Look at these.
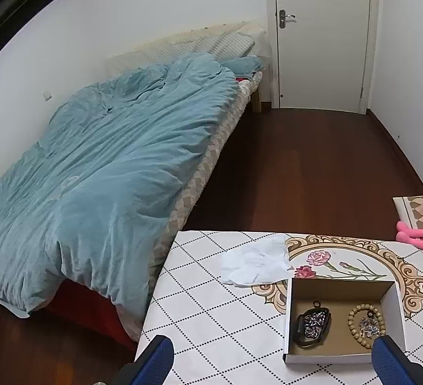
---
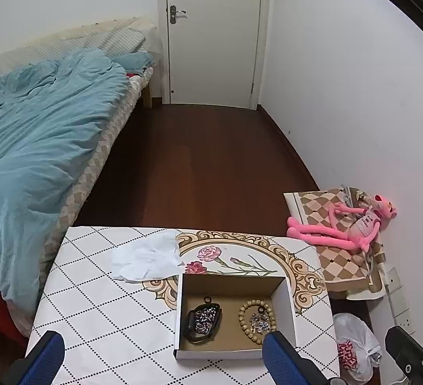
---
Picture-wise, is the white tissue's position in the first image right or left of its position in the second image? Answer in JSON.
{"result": "right"}
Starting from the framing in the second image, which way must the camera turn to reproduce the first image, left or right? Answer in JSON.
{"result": "left"}
